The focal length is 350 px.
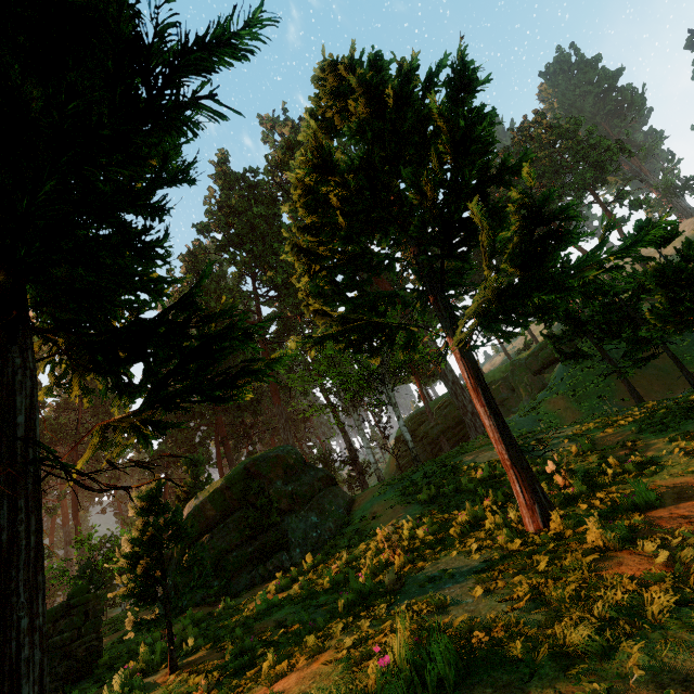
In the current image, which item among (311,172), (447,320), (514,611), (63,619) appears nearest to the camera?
(514,611)

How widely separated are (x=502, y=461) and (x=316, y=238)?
6974mm

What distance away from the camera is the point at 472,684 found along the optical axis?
2535mm

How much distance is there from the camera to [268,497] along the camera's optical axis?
14656 millimetres

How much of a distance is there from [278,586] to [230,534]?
425 cm

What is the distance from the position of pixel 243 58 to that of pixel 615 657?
397cm

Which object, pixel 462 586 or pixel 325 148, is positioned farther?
pixel 325 148

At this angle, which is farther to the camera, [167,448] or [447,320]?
[167,448]

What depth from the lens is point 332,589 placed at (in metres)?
8.42

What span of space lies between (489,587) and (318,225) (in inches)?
303

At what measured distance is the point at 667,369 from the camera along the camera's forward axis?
22969 mm

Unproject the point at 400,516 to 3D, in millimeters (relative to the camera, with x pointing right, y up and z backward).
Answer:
(1848, -5842, -11945)

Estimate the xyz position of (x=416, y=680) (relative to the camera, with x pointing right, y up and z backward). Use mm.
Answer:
(512, -2440, -2539)

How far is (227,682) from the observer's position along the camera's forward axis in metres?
4.92

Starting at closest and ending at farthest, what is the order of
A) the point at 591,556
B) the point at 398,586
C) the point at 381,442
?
the point at 591,556
the point at 398,586
the point at 381,442

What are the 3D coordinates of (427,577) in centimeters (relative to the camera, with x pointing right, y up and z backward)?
(134, -381, -574)

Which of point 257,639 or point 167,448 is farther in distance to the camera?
point 167,448

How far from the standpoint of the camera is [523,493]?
264 inches

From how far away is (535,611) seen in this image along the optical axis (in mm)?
3314

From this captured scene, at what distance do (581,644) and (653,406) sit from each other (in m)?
15.0

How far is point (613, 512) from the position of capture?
643cm

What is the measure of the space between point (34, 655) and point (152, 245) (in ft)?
5.44

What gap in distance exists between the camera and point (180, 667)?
6.85 m
